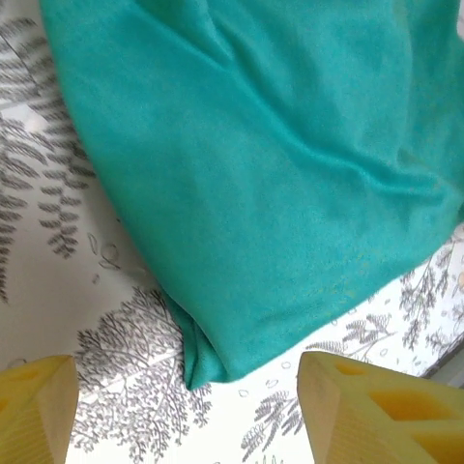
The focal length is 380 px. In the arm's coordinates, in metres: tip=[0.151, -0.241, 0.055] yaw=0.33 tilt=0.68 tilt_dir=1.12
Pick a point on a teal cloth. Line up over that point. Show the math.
Teal cloth: pixel (288, 149)
Spot straight below the gripper: (126, 333)
Error right in the image ≈ 0.059 m
Error up in the image ≈ 0.067 m
Image right, in the arm's axes = (cos(yaw), sin(yaw)) = (cos(0.33), sin(0.33)) = (0.946, 0.324)
Image up, in the arm's axes = (-sin(yaw), cos(yaw)) = (-0.324, 0.946)
Move = error right · image right + error up · image up = 0.059 · (0.946, 0.324) + 0.067 · (-0.324, 0.946) = (0.034, 0.082) m
New position = tip + move = (0.151, -0.241) + (0.034, 0.082) = (0.185, -0.159) m
Length of the move = √(0.034² + 0.082²) = 0.089 m
Lined up before the move (within 0.02 m)? 0.089 ≥ 0.02, so no
